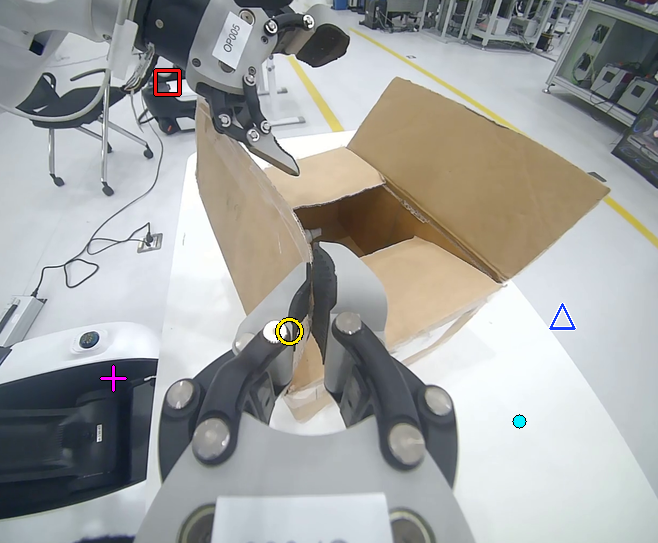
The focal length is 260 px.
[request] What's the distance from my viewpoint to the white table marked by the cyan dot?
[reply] approx. 32.9cm
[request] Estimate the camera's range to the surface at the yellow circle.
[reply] approx. 8.6cm
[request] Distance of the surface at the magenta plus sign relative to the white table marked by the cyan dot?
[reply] approx. 85.4cm
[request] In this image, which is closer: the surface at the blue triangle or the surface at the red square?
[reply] the surface at the blue triangle
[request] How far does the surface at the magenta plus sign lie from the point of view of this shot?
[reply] approx. 61.5cm
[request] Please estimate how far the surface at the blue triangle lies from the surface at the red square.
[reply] approx. 278.4cm
